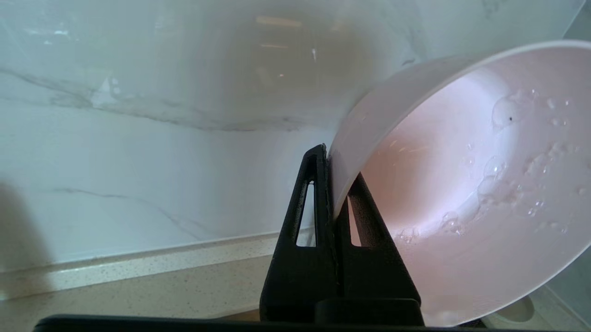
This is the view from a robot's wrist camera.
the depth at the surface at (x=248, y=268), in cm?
That's 51 cm.
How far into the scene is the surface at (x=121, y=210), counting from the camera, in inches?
That's 16 in.
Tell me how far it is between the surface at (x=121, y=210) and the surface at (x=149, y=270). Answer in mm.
Approximately 116 mm.
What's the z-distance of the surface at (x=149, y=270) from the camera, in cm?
Its depth is about 47 cm.
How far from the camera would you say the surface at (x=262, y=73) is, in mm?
Approximately 376 mm.
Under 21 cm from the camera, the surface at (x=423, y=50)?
no
